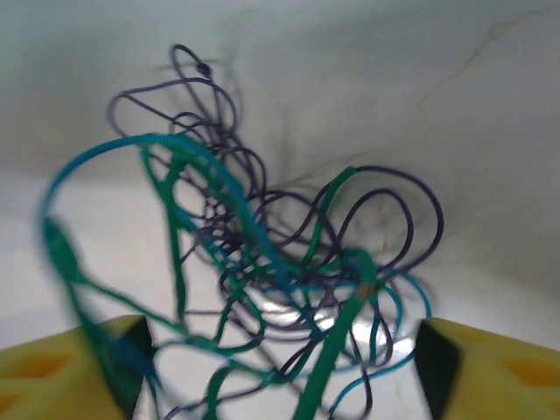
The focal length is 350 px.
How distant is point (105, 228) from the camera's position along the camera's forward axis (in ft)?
0.696

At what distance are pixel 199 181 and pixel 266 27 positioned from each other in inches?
2.94

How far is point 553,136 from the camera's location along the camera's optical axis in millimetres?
98

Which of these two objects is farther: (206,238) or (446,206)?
(206,238)

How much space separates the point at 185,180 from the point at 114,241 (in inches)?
3.05

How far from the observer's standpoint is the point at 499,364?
0.230 feet

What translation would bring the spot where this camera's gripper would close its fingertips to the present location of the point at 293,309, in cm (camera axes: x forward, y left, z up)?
(5.5, -0.5, -0.9)

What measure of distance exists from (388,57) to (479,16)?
0.092 feet

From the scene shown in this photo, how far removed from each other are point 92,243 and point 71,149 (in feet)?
0.205

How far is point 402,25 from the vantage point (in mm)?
114

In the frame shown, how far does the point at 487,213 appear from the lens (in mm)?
108

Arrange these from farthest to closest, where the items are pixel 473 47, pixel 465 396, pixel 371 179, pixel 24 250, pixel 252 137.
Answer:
pixel 24 250 → pixel 252 137 → pixel 371 179 → pixel 473 47 → pixel 465 396

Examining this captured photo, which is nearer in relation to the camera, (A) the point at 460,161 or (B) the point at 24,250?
(A) the point at 460,161

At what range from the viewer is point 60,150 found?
22.7 cm

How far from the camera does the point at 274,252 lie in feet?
0.481

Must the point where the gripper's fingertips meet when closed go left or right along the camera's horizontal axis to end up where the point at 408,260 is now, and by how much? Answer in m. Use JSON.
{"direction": "right", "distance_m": 0.045}

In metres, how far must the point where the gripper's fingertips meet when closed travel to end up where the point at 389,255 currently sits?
0.054

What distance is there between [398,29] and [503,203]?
66 millimetres

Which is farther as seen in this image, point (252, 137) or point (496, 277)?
point (252, 137)

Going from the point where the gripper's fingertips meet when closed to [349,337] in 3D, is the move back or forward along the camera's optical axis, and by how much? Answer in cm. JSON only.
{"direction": "forward", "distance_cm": 4.4}

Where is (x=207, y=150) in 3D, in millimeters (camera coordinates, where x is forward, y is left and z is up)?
(158, 32, 27)

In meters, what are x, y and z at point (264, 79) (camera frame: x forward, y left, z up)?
(0.143, 0.006, 0.055)

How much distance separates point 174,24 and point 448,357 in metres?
0.174

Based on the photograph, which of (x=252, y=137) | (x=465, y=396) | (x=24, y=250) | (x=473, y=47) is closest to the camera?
(x=465, y=396)

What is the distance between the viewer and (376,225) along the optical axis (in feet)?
0.417

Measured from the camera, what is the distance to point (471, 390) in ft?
0.211

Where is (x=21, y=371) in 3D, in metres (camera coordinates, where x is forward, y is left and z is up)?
(0.065, 0.049, -0.031)
